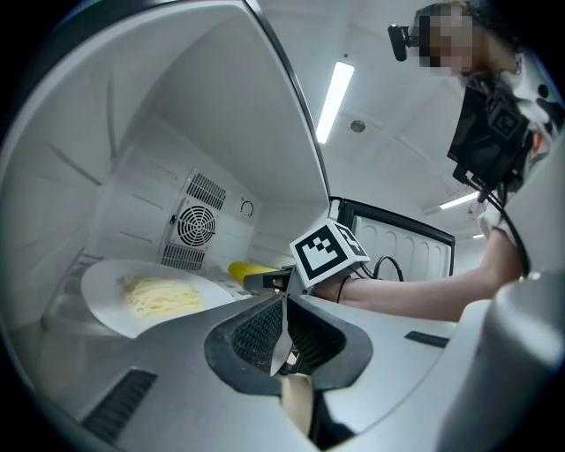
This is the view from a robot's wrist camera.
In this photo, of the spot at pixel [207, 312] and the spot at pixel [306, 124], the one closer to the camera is the spot at pixel [207, 312].
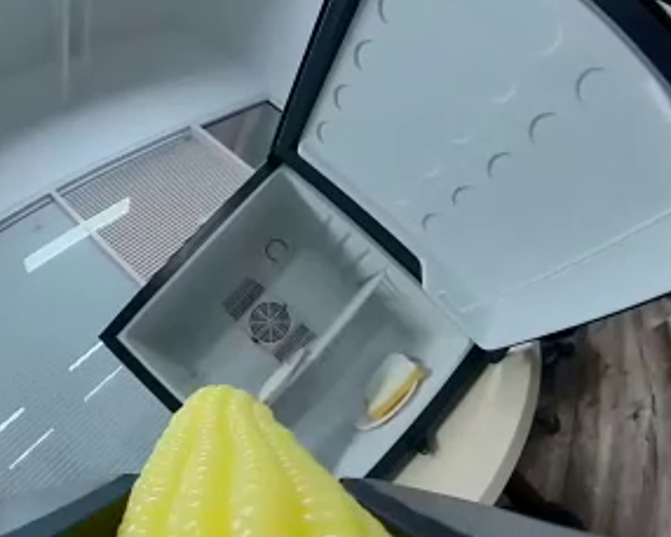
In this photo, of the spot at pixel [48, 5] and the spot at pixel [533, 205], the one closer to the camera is the spot at pixel [533, 205].
